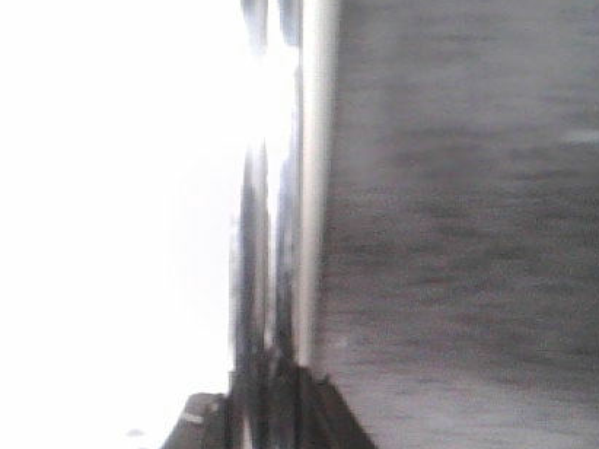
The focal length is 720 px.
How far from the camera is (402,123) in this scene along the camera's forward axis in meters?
0.167

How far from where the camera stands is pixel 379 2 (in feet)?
0.534

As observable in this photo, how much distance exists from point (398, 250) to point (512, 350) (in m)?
0.036

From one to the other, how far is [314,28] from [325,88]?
0.014m

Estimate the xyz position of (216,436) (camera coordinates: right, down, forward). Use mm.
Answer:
(-11, 28, 95)

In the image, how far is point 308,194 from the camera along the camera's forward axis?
0.566ft

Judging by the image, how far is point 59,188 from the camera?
0.593ft

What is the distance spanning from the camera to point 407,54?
0.164 metres

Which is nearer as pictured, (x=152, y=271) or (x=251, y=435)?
(x=251, y=435)

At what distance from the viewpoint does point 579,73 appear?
6.30 inches

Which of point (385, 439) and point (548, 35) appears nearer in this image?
point (548, 35)

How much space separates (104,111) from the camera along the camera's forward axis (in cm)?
17.5

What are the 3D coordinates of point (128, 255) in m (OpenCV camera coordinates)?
(-0.044, 0.008, 0.182)

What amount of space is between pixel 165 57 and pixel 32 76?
3.5 cm

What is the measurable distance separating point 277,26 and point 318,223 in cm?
4.6

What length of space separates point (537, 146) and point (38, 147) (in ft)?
0.392

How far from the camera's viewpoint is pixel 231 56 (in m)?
0.167

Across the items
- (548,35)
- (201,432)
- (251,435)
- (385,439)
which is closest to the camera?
(201,432)

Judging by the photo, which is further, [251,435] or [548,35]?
[548,35]

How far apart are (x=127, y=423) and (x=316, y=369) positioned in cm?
5.4

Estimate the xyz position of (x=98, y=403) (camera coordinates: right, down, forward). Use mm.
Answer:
(-54, 48, 189)

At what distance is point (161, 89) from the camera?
0.172 metres

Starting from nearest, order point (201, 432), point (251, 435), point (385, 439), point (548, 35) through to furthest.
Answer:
point (201, 432) → point (251, 435) → point (548, 35) → point (385, 439)
